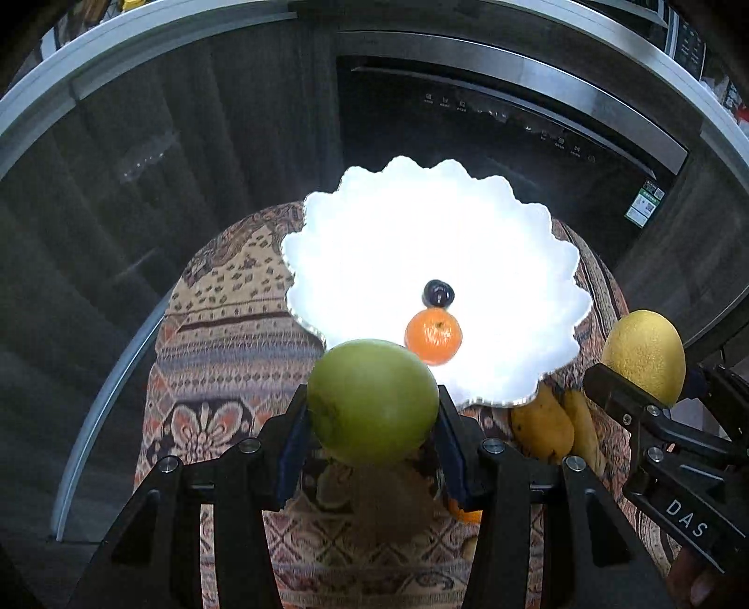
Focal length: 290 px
Sliding the cloth at (232, 356) straight sideways out of the frame, which way is the shorter trip, left or right? Left
Suppose the picture is shown in a mirror. Does the cloth at (232, 356) then appear on the left? No
